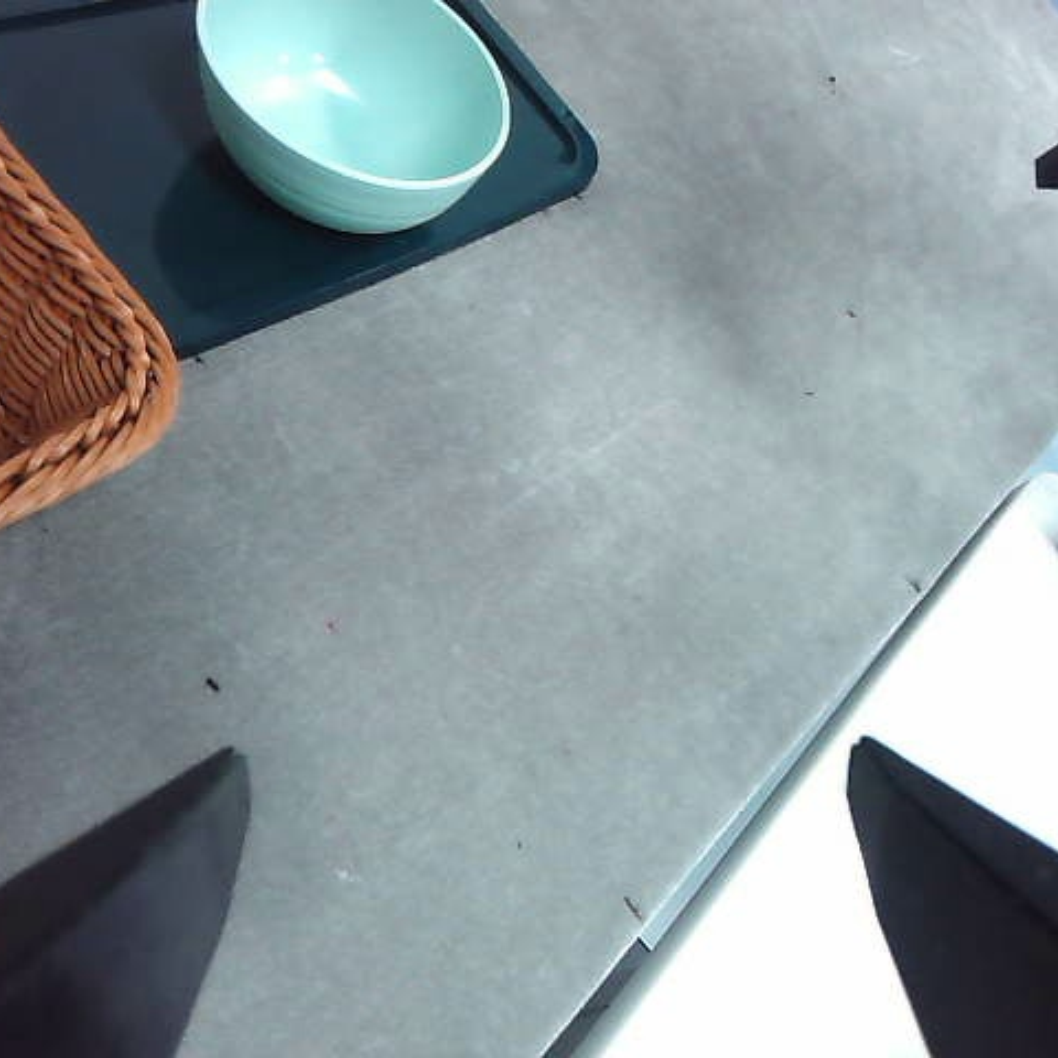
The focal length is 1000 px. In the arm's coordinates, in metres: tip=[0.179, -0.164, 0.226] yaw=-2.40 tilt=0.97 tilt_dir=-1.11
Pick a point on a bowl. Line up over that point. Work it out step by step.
Bowl: at (353, 106)
Spot straight below the gripper: (290, 997)
Error right in the picture ≈ -0.025 m (measured parallel to the ground, though from here the point appears right of the landing spot)
Error up in the picture ≈ 0.349 m
Picture right, in the arm's axes = (cos(yaw), sin(yaw)) = (cos(-2.40), sin(-2.40)) = (-0.737, -0.675)
Picture up, in the arm's axes = (-sin(yaw), cos(yaw)) = (0.675, -0.737)
Move = error right * picture right + error up * picture up = -0.025 * (-0.737, -0.675) + 0.349 * (0.675, -0.737) = (0.254, -0.240) m
Goal = tip + move = (0.179, -0.164) + (0.254, -0.240) = (0.433, -0.404) m
Distance to move = sqrt(0.254^2 + (-0.240)^2) = 0.349 m
Lined up already (within 0.02 m)? 0.349 >= 0.02, so no
